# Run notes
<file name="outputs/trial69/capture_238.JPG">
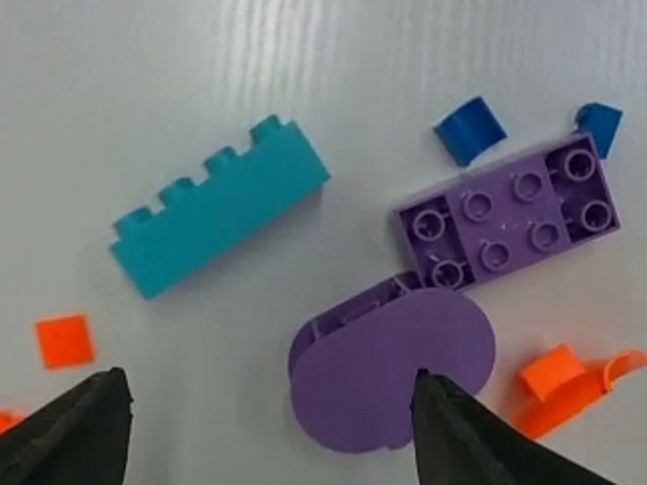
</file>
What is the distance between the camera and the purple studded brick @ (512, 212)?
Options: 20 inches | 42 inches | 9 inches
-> 9 inches
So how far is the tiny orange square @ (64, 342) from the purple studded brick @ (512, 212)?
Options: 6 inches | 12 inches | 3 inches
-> 6 inches
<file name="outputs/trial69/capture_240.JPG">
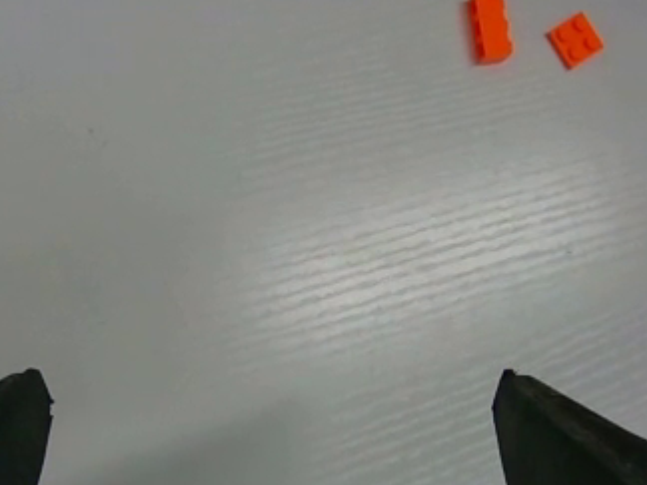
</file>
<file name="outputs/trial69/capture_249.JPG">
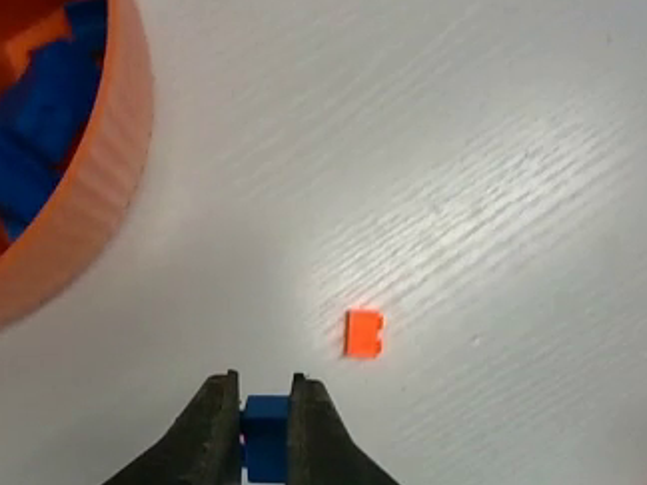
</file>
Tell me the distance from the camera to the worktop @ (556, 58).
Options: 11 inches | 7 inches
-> 11 inches
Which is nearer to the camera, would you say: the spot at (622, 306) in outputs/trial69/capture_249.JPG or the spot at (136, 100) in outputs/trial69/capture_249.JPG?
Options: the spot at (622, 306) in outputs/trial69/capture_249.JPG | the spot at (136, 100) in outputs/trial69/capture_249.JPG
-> the spot at (136, 100) in outputs/trial69/capture_249.JPG
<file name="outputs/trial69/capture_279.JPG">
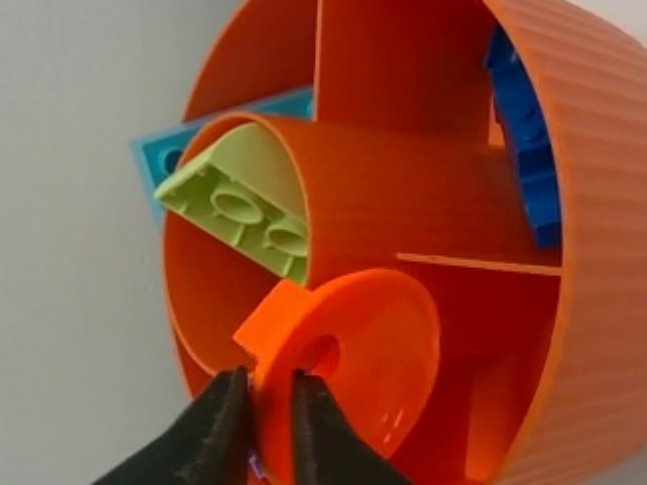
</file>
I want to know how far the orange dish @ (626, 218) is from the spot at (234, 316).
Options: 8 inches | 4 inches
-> 4 inches
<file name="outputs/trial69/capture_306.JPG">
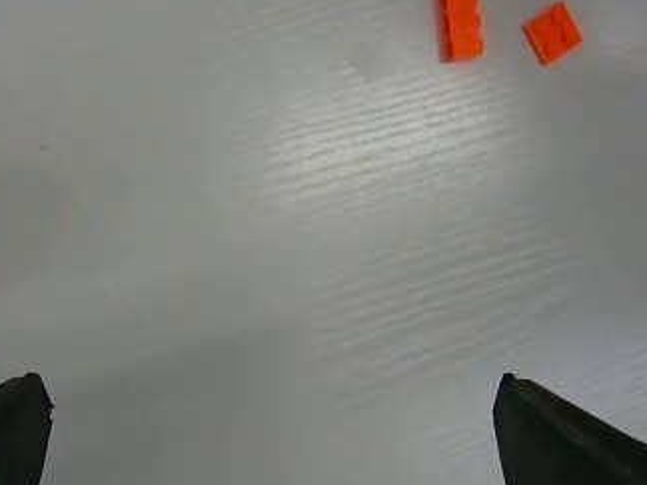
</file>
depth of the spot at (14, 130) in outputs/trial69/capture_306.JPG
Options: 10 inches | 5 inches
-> 10 inches
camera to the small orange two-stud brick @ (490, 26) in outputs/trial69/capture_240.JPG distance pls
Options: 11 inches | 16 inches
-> 11 inches
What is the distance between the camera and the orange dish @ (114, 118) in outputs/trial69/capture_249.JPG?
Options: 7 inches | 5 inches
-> 7 inches
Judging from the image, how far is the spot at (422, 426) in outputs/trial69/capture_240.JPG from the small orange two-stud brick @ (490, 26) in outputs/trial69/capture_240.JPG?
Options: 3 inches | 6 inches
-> 6 inches
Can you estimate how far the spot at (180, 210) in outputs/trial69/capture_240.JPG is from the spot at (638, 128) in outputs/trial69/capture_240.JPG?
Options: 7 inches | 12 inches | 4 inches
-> 7 inches
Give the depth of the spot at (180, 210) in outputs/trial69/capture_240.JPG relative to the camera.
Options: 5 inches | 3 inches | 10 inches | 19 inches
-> 10 inches
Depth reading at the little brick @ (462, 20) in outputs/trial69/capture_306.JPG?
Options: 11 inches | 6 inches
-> 11 inches
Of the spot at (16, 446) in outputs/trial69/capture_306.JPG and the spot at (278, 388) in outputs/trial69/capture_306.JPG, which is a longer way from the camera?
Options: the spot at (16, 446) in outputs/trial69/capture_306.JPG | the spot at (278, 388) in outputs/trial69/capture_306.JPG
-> the spot at (278, 388) in outputs/trial69/capture_306.JPG
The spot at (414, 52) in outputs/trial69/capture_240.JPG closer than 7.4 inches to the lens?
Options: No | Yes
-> No
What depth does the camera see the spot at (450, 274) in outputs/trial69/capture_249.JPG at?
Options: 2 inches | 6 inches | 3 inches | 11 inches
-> 11 inches
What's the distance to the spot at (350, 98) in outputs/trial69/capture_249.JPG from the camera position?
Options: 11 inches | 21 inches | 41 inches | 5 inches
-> 11 inches
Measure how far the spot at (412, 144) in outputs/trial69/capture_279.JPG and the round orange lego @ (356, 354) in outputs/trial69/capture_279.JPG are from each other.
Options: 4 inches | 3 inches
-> 3 inches
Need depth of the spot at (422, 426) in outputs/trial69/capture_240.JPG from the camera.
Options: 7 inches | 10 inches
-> 10 inches
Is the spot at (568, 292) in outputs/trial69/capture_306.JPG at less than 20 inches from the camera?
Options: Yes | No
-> Yes
